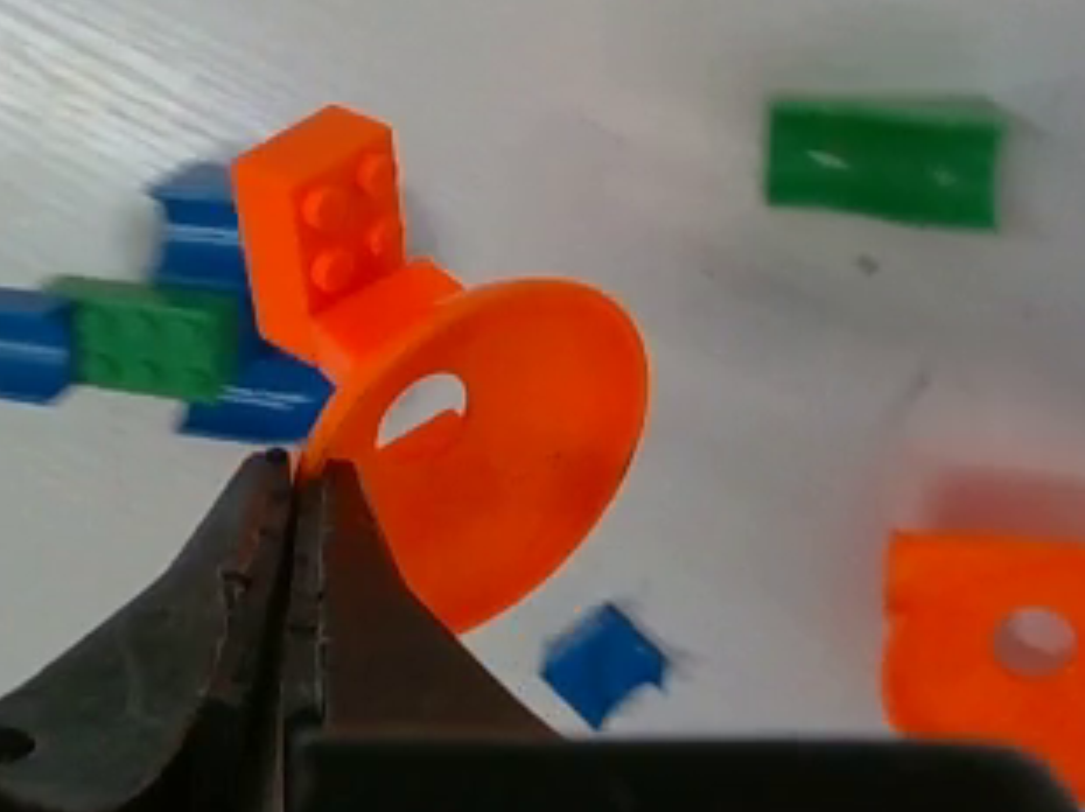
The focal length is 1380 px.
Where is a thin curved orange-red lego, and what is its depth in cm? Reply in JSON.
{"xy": [488, 491], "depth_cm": 16.2}
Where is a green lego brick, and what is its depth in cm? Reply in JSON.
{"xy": [148, 341], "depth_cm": 21.8}
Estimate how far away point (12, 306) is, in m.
0.22
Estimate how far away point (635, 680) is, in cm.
24.2
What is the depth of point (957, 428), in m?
0.22
